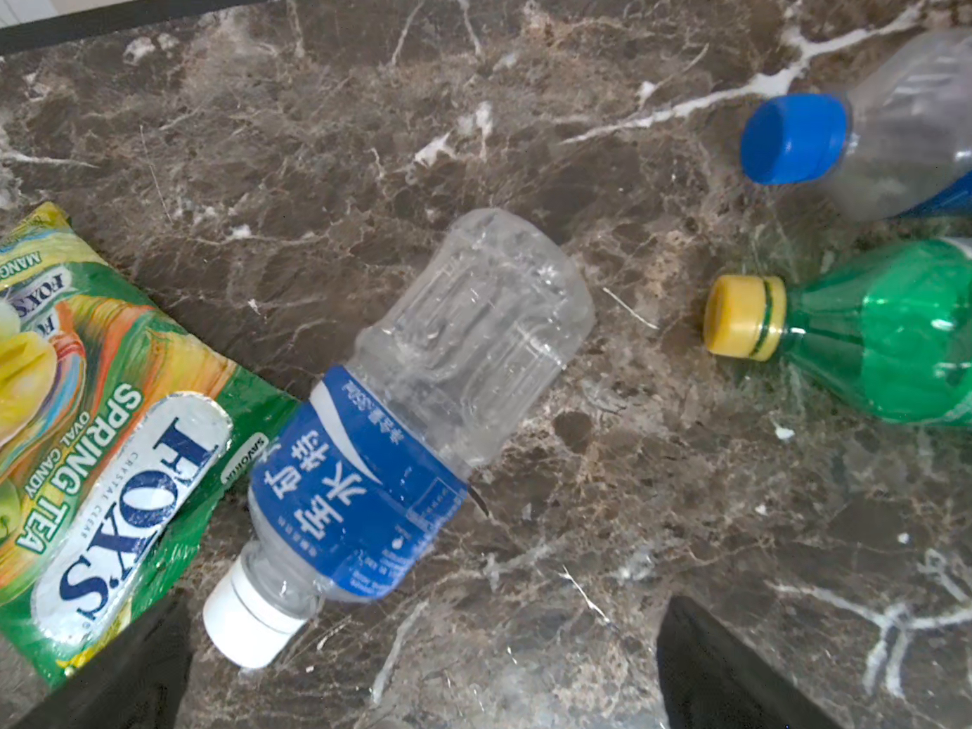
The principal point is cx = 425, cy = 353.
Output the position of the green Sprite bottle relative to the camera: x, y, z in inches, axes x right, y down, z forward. (6.6, -0.3, 5.9)
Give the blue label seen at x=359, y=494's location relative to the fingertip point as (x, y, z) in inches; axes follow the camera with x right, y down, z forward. (-0.7, -0.5, 1.9)
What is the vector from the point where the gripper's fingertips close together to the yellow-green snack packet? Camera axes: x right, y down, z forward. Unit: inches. (-5.6, -0.9, 3.5)
